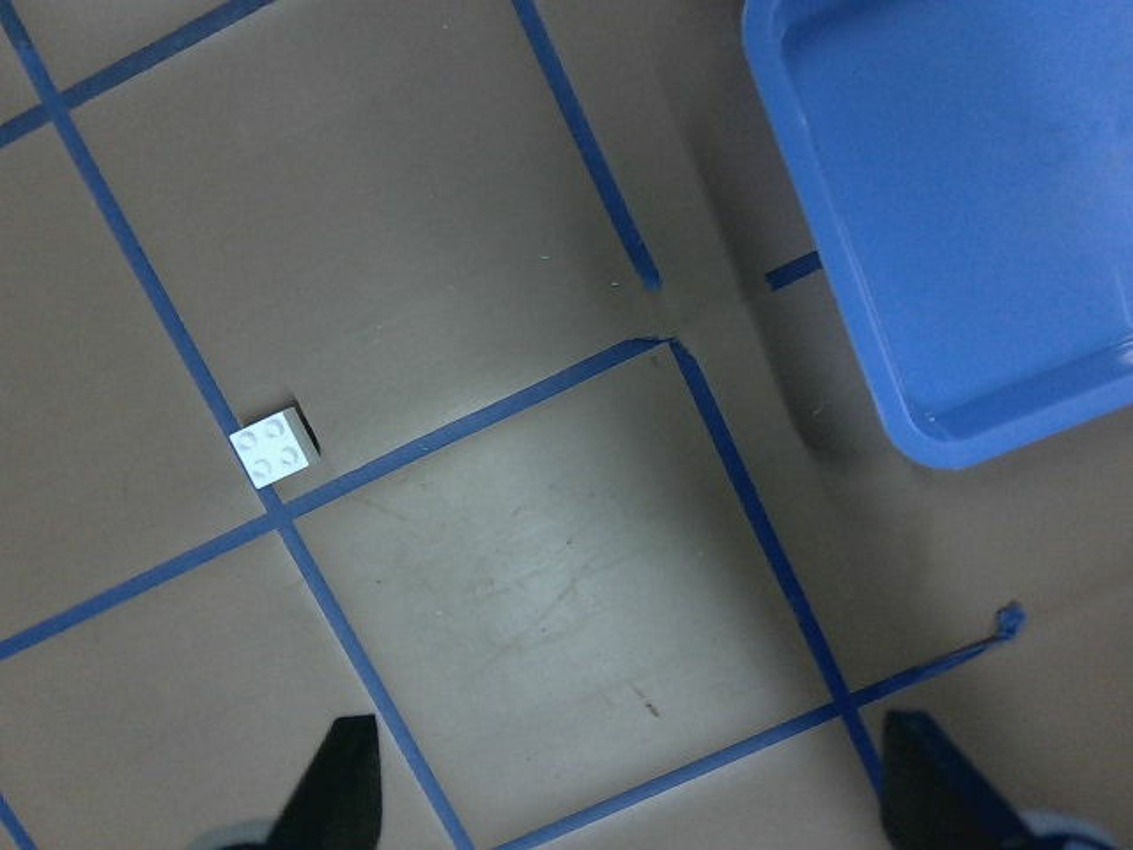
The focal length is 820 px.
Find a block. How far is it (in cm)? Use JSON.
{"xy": [273, 447], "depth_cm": 44.9}
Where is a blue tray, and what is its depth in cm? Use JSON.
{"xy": [953, 133], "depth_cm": 42.0}
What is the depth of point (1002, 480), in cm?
45.3
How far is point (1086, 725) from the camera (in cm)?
47.7
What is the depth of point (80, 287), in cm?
44.1
